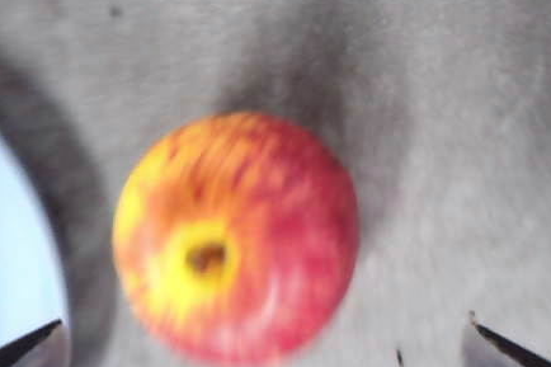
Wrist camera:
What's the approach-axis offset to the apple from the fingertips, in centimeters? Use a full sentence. Along where the gripper points, the separation between its tips and the apple is 2.5 centimetres.
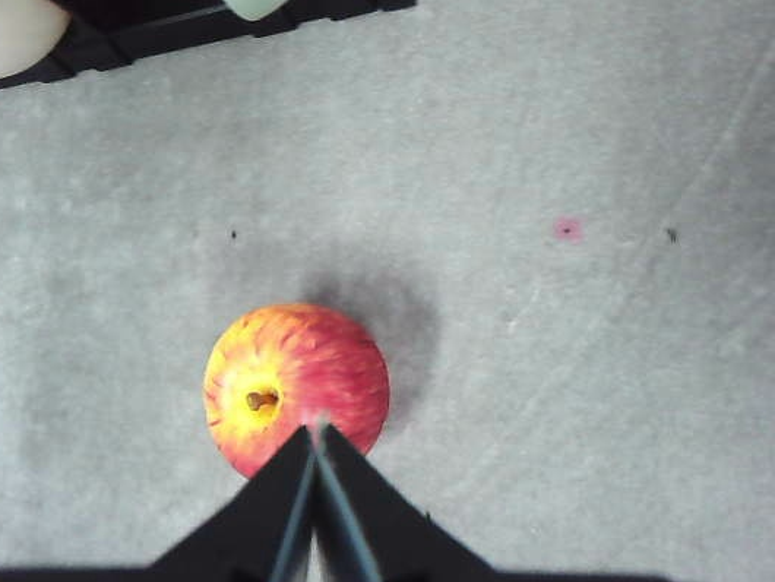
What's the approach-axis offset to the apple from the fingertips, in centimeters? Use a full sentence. Along where the gripper points, the separation between its tips and the apple is 10.7 centimetres.
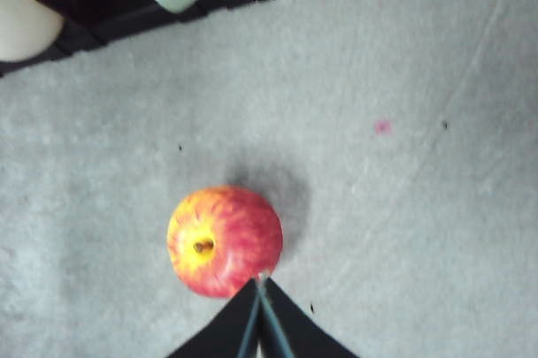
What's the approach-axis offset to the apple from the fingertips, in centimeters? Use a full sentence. Along where the gripper points, the separation between its tips and the apple is 10.3 centimetres.
